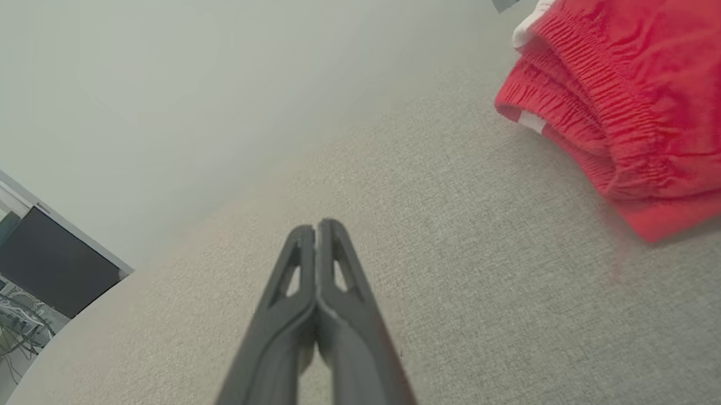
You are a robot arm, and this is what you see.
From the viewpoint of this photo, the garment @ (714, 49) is 7.2 in away.
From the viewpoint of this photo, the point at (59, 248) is 66.2 in away.
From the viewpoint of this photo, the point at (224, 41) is 29.8 in away.
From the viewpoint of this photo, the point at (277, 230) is 16.1 in away.
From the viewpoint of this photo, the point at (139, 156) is 34.2 in away.
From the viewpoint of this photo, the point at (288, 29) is 29.7 in away.
